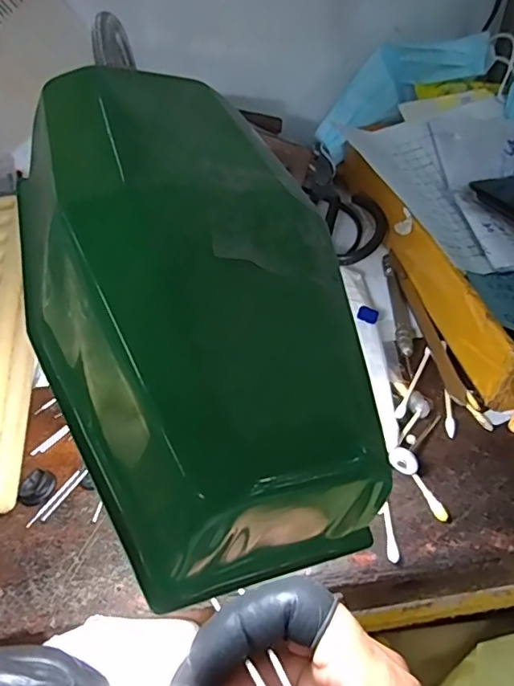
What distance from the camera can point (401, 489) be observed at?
0.893ft

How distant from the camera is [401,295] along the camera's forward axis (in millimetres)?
369

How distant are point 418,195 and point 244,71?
0.206 meters

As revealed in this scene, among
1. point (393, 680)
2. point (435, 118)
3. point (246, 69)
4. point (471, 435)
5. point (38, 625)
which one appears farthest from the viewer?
point (246, 69)

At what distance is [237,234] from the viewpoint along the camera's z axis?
13.8 cm

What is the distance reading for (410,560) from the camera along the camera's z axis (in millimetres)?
248

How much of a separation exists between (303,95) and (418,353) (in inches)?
11.52

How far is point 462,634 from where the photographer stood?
42.2 centimetres

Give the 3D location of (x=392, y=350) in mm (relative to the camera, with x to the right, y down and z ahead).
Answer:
(84, 5, 330)

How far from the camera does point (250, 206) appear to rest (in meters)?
0.145

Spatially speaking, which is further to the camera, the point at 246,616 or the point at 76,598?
the point at 76,598

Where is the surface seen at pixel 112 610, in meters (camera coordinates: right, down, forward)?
(-0.065, 0.119, 0.237)

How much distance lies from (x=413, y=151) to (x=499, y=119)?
8.4 cm

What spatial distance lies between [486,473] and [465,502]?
0.022m

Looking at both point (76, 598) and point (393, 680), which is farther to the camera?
point (76, 598)

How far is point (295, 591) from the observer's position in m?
0.196

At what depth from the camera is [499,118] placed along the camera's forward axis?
42.7 cm

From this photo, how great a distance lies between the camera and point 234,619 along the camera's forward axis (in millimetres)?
195

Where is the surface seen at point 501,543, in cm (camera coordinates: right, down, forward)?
(11.5, 9.5, 25.0)

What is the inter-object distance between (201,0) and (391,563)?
1.432 feet

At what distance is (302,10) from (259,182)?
14.79 inches

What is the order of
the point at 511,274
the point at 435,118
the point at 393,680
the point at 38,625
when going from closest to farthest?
the point at 393,680 < the point at 38,625 < the point at 511,274 < the point at 435,118

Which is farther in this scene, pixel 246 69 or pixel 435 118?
pixel 246 69
